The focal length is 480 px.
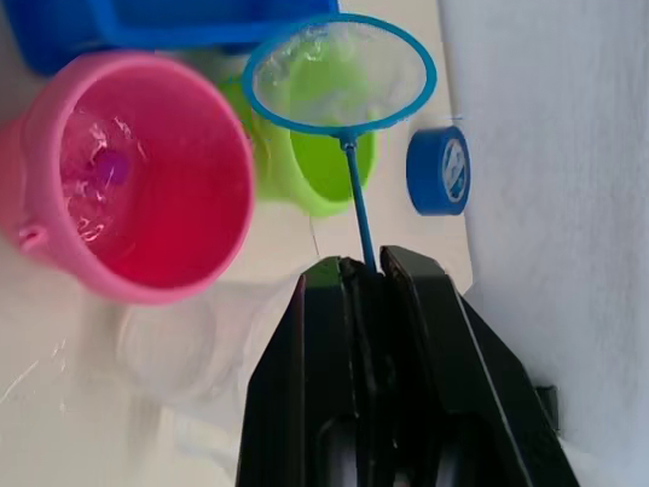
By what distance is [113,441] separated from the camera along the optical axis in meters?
0.30

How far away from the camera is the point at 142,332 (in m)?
0.30

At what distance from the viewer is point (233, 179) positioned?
25.1cm

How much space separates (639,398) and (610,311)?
17.3cm

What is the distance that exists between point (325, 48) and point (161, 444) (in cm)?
27.5

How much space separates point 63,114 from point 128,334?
0.534 feet

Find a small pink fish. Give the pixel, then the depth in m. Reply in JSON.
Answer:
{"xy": [105, 168], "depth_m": 0.254}

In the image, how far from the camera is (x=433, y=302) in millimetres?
67

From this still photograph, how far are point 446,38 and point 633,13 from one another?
245 mm

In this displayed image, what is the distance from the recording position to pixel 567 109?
0.69 m

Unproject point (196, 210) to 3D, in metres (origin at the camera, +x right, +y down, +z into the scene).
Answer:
(-0.069, -0.018, 0.258)

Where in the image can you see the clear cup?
(166, 348)

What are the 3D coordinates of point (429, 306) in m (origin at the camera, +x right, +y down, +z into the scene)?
(0.015, 0.009, 0.067)

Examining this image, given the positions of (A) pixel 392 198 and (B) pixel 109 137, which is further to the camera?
(A) pixel 392 198

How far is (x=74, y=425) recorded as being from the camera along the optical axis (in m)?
0.28

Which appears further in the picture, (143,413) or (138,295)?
(143,413)

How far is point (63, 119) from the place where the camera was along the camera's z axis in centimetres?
17.5

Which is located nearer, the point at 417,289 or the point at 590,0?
the point at 417,289

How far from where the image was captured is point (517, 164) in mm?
759
